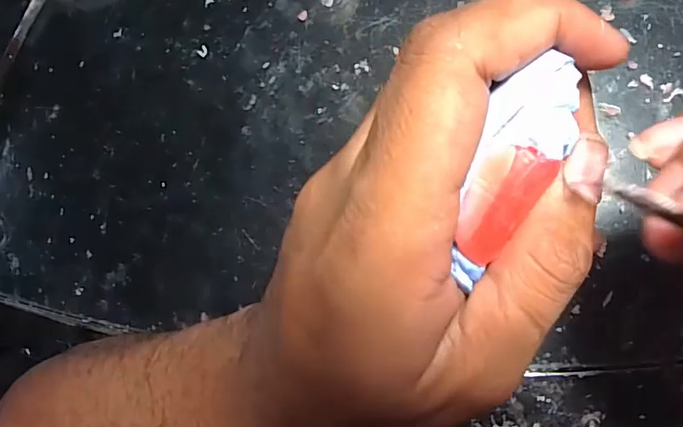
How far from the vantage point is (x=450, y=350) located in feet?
0.37

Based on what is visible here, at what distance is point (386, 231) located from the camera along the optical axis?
0.323ft

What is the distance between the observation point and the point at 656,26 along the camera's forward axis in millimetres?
198

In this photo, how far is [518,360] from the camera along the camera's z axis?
11.0cm

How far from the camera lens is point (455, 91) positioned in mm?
92

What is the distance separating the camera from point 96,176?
0.28 m

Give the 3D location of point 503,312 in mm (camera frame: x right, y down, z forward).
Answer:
(33, 22, 106)

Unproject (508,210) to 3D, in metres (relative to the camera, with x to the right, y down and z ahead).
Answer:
(0.034, 0.000, 0.103)

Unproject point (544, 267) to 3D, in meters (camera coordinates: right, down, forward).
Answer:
(0.041, 0.012, 0.101)

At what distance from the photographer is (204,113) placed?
260mm

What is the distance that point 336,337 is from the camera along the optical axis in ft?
0.36

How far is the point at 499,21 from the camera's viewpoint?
9.2cm
